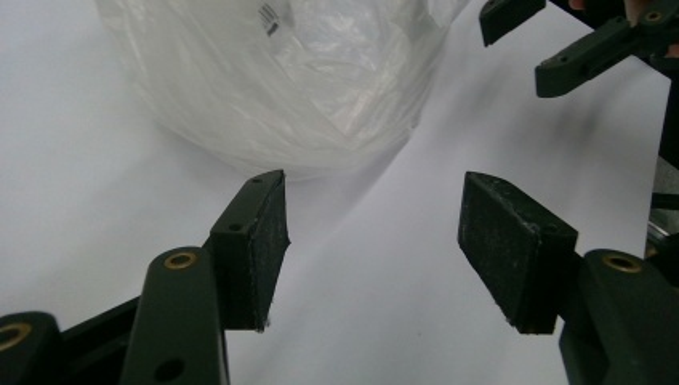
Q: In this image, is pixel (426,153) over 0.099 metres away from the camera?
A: yes
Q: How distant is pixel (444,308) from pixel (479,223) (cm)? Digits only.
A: 11.5
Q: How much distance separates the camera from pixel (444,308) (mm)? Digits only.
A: 191
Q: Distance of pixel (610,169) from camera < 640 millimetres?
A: yes
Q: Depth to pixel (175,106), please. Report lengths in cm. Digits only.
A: 17.2
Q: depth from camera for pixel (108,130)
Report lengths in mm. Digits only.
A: 187
